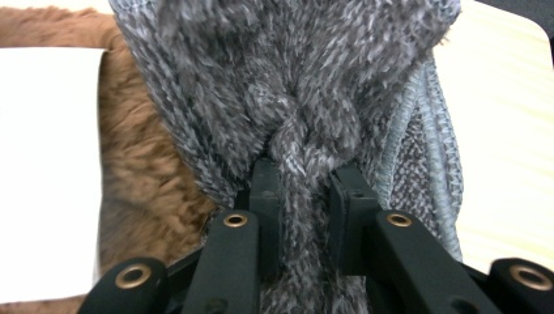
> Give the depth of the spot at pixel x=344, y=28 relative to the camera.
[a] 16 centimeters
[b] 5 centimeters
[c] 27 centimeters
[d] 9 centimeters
d
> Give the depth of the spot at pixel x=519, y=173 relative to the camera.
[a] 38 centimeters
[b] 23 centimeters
b
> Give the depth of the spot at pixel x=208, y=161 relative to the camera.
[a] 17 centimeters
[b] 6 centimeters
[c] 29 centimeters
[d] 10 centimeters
d
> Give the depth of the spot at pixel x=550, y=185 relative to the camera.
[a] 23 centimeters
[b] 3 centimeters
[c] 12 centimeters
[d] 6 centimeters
a
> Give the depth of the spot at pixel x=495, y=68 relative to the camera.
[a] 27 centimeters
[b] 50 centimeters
a
